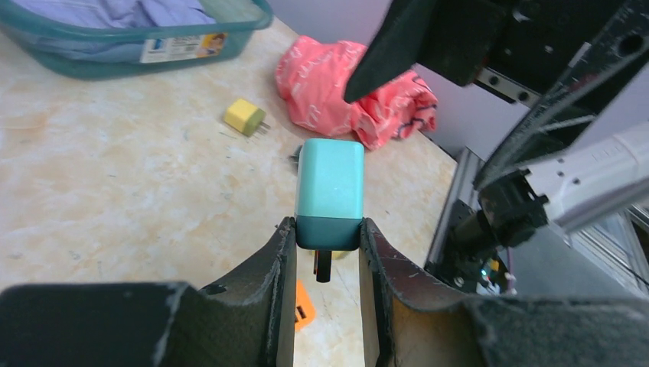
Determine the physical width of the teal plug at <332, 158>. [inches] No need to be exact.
1 inch.
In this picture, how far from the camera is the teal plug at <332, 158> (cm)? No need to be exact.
13 centimeters.
